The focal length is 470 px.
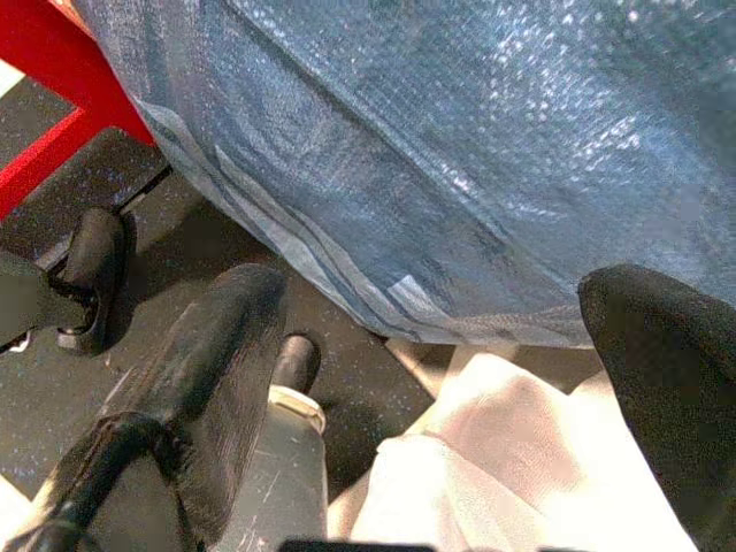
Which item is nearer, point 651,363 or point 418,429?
point 651,363

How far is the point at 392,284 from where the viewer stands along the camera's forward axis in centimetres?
24.9

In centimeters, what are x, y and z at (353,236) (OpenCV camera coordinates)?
(-0.7, -1.7, 22.6)

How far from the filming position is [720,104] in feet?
0.31

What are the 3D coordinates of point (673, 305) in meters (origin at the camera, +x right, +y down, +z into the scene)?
(0.049, 0.006, 0.074)

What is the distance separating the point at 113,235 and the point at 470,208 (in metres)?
0.57

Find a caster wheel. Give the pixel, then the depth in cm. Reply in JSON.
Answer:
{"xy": [93, 259], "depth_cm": 57.5}

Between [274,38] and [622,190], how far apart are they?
0.11 m

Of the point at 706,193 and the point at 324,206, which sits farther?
the point at 324,206

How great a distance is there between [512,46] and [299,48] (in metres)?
0.07

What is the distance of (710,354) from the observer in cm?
6.4

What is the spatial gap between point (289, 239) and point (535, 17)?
0.27m

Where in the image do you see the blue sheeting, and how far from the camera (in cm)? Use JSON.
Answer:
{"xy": [459, 139], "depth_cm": 13.4}

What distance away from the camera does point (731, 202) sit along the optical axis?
0.11m

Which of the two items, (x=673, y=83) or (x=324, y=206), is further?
(x=324, y=206)

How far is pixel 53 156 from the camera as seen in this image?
0.49 meters

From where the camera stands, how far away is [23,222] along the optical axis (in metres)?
0.61

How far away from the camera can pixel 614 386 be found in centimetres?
9.1

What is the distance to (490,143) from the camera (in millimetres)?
129
